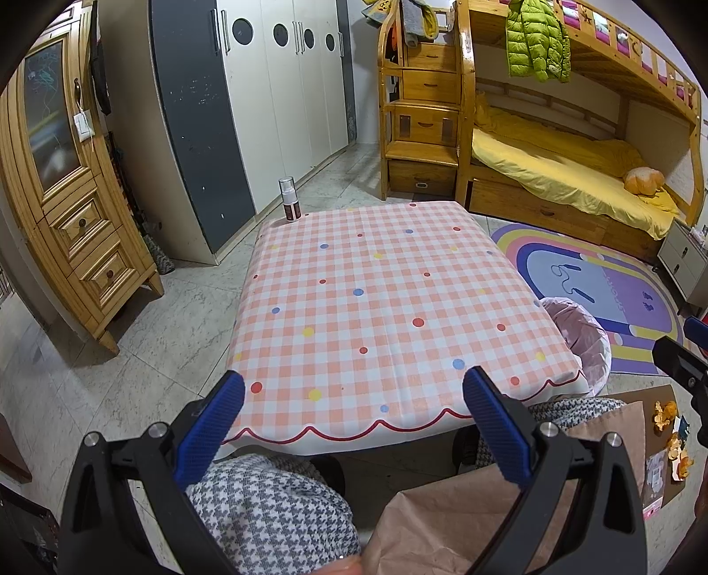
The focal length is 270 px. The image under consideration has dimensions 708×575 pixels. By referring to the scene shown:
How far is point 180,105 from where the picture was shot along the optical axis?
2.278 ft

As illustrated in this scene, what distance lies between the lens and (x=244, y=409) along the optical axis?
0.893 feet

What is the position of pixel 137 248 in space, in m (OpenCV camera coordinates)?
(-0.907, -0.214, 0.872)

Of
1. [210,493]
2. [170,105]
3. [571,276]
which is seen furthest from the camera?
[571,276]

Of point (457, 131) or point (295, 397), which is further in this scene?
point (457, 131)

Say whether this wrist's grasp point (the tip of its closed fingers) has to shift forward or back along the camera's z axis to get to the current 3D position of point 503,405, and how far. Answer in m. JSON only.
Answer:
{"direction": "back", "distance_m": 0.052}

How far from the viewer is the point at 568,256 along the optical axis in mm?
1084

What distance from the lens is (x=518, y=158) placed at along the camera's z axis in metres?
1.110

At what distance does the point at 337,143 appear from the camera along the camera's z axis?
2.171 meters

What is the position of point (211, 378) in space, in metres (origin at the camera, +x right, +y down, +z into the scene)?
(-0.465, 0.260, 0.783)

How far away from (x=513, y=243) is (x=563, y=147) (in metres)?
1.415

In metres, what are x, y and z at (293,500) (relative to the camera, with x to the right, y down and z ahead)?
(-0.053, 0.179, 0.191)

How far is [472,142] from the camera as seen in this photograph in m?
1.137

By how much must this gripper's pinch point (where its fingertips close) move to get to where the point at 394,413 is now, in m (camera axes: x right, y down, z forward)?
(0.043, 0.082, 0.130)

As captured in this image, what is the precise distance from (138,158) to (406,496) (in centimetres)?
146.0

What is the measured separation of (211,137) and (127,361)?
40.01 inches

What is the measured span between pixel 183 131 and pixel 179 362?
893 mm

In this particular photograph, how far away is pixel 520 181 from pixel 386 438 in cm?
141.9

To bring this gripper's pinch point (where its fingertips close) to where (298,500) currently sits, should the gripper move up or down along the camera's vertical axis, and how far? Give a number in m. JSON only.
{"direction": "down", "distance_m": 0.147}

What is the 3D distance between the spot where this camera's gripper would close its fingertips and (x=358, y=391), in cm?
16.6

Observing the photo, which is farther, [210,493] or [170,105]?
[170,105]

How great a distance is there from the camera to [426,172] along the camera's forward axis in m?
1.419

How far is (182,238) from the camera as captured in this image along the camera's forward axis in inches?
43.81

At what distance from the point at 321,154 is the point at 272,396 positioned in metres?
2.082

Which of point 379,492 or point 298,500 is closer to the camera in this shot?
point 298,500

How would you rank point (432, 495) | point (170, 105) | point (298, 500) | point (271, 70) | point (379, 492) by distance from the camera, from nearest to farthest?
point (298, 500), point (432, 495), point (379, 492), point (170, 105), point (271, 70)

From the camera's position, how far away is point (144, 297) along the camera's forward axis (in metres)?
1.084
